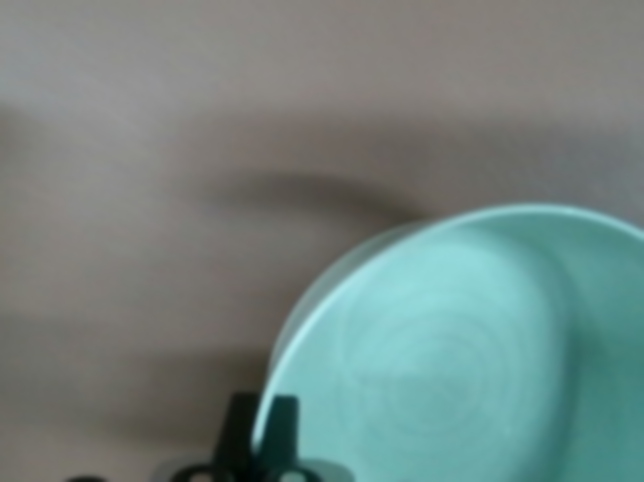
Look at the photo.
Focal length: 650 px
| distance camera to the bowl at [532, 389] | 19.6 cm |
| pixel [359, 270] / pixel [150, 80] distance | 9.0 cm |
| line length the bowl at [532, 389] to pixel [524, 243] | 4.6 cm |
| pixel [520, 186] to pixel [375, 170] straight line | 4.6 cm |
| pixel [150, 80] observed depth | 18.9 cm |
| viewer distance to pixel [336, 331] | 18.7 cm |
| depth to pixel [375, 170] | 19.7 cm |
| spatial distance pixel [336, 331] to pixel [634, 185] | 10.5 cm |
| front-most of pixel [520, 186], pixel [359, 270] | pixel [359, 270] |
